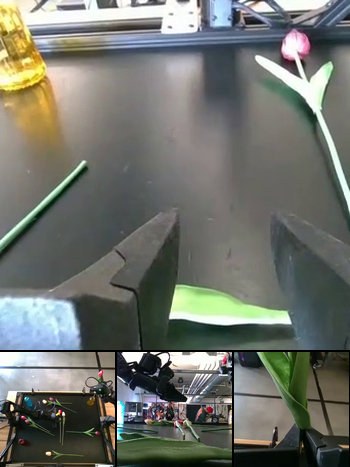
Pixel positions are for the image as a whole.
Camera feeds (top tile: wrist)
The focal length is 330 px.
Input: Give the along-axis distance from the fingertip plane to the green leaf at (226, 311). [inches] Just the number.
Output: 1.5
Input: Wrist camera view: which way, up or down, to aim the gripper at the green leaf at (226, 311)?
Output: down
